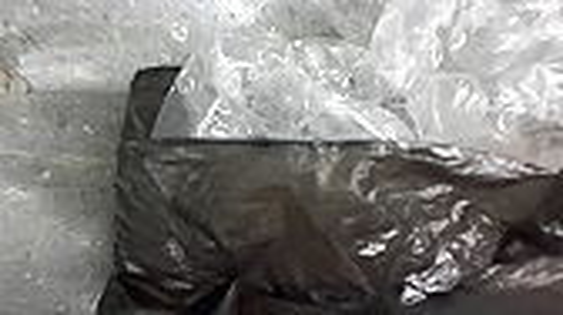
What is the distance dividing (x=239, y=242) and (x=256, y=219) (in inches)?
0.42

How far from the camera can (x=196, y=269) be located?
0.356 feet

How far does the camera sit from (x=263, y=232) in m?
0.109

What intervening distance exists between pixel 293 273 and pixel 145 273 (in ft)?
0.185

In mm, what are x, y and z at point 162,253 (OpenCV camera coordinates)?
(-44, 35, 112)

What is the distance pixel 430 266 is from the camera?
11.4 centimetres

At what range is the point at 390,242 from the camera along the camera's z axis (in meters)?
0.112

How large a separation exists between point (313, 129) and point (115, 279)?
0.335 ft

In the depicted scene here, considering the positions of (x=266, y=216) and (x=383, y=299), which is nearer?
(x=383, y=299)

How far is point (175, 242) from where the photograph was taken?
0.363ft

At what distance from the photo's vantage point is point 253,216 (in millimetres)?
108

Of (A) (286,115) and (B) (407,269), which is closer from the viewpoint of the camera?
(B) (407,269)

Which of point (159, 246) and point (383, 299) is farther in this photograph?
point (159, 246)

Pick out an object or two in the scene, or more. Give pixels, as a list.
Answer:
- dark trash bag (253, 209)

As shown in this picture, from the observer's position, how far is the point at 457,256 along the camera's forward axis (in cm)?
11.5

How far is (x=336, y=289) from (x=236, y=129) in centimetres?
7.8

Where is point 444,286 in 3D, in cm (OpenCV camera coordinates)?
(6.1, 4.9, 11.5)

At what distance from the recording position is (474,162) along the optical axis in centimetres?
11.3
